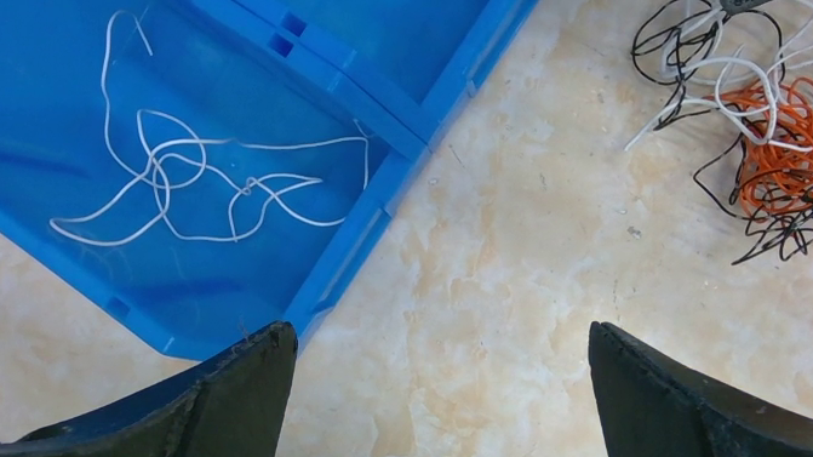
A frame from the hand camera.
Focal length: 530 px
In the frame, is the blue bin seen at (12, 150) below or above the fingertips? above
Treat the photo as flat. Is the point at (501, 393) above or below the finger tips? below
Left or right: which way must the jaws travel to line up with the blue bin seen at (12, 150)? left
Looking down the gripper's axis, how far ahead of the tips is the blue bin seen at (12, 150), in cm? 17
